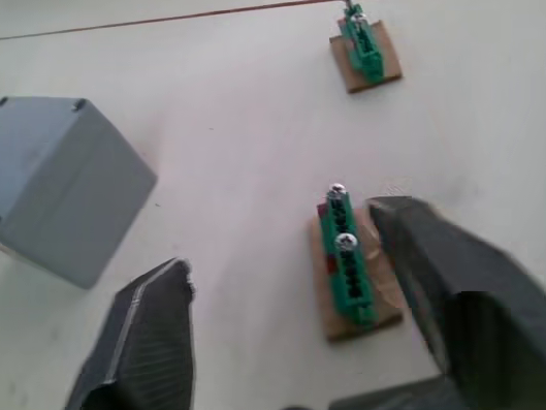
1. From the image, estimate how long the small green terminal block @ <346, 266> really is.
Along its longest axis, the small green terminal block @ <346, 266> measures 4.6 cm.
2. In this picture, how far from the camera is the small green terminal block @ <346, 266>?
The small green terminal block @ <346, 266> is at a depth of 13.0 cm.
